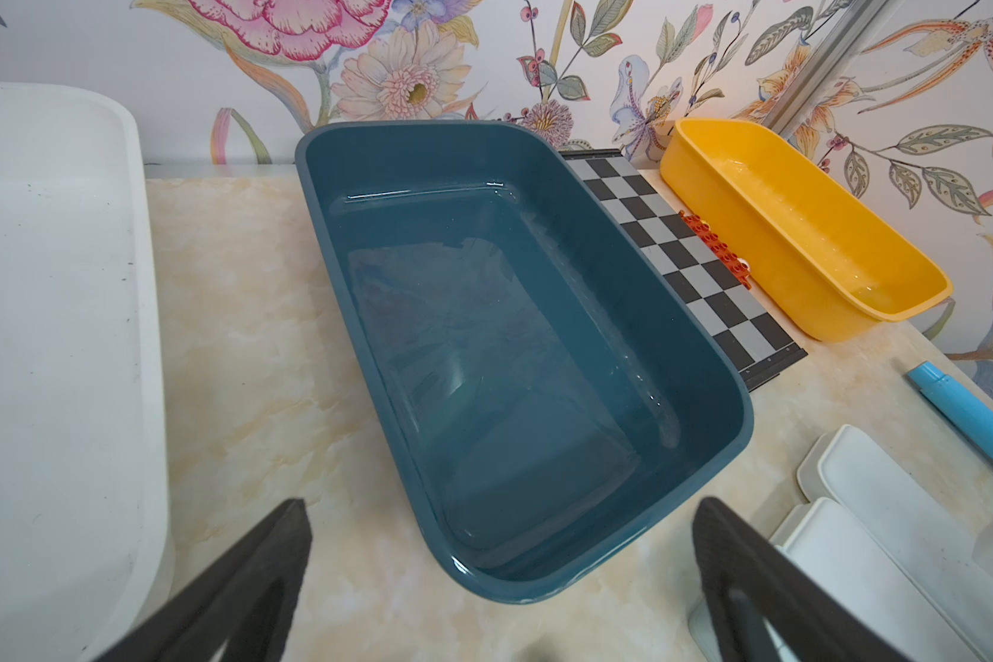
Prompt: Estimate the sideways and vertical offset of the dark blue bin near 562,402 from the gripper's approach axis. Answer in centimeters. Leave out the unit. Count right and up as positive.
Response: (+4.7, -12.5)

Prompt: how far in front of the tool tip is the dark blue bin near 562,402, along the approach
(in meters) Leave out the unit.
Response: 0.184

